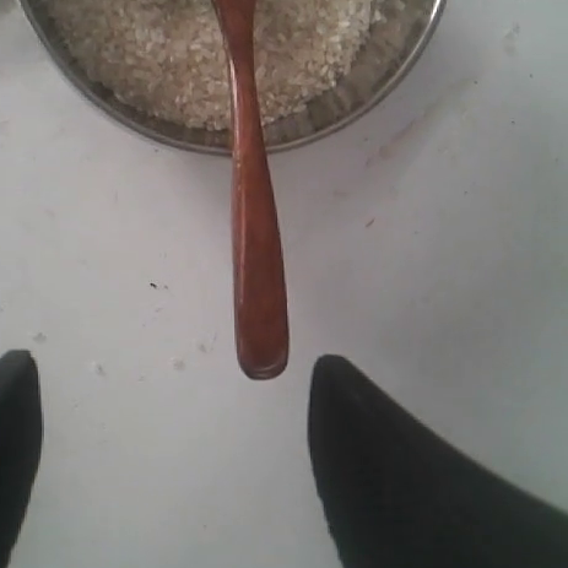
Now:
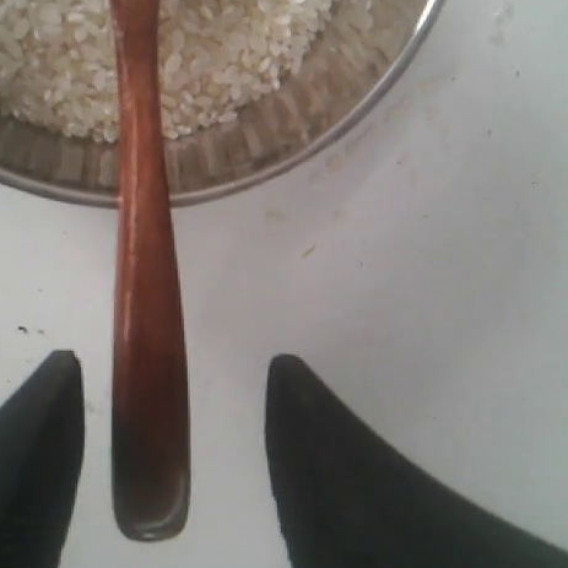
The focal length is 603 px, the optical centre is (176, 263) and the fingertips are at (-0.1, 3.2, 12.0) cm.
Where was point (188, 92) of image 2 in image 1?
[271, 92]
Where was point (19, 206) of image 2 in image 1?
[155, 187]
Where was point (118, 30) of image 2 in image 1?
[226, 46]
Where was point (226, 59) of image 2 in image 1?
[296, 68]
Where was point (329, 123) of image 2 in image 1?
[369, 98]
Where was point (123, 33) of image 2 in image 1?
[231, 47]
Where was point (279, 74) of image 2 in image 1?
[334, 76]
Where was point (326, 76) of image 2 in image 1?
[368, 74]
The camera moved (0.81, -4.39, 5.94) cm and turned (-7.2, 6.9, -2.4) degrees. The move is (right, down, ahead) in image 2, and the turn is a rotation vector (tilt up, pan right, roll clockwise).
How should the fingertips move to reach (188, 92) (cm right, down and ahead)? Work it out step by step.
Match in image 1: (271, 92)
Lens distortion: small
Without the rotation = (271, 92) rotated by (7.2, -6.9, 2.4) degrees = (209, 12)
Shift in y = 12 - 92 = -80 px
Pixels from centre = 12 - 263 = -251 px
Depth = (focal length * move down - pixels from centre * move ahead) / shift = (603 * (-4.39) - (-251) * 5.94) / (-80) = (-2647.17 - (-1490.94)) / (-80) = -1156.23 / (-80) = 14.5 cm
Right of the camera = (x - centre x) * depth / focal length = (188 - 176) * 14.5 / 603 = 0.3 cm
Down from the camera = (y - centre y) * depth / focal length = (92 - 263) * 14.5 / 603 = -4.1 cm
From the fingertips = (right, down, depth) - fingertips = (0.3, -4.1, 14.5) - (-0.1, 3.2, 12.0) = (0.4, -7.3, 2.5) cm
Between the fingers? no
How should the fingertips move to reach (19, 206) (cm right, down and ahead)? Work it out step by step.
Match in image 1: (155, 187)
Lens distortion: small
Without the rotation = (155, 187) rotated by (7.2, -6.9, 2.4) degrees = (85, 105)
Shift in y = 105 - 206 = -101 px
Pixels from centre = 105 - 263 = -158 px
Depth = (focal length * move down - pixels from centre * move ahead) / shift = (603 * (-4.39) - (-158) * 5.94) / (-101) = (-2647.17 - (-938.52)) / (-101) = -1708.65 / (-101) = 16.9 cm
Right of the camera = (x - centre x) * depth / focal length = (19 - 176) * 16.9 / 603 = -4.4 cm
Down from the camera = (y - centre y) * depth / focal length = (206 - 263) * 16.9 / 603 = -1.6 cm
From the fingertips = (right, down, depth) - fingertips = (-4.4, -1.6, 16.9) - (-0.1, 3.2, 12.0) = (-4.3, -4.8, 4.9) cm
Between the fingers? no
